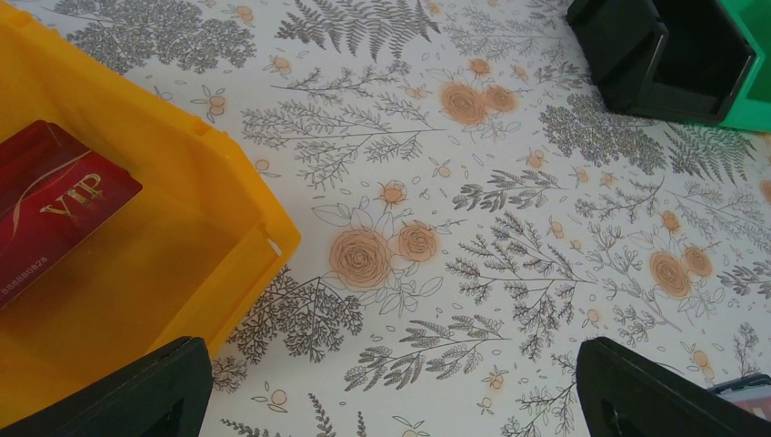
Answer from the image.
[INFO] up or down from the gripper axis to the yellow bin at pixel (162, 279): down
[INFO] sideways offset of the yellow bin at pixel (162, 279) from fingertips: 12 cm to the left
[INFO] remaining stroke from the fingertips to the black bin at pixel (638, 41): 32 cm
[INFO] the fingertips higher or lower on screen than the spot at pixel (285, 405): higher
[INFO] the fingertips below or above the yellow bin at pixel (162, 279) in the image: below
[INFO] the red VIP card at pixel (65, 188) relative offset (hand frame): 17 cm to the left / 0 cm up / 11 cm forward
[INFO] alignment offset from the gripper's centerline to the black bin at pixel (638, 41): 22 cm to the right / 7 cm up
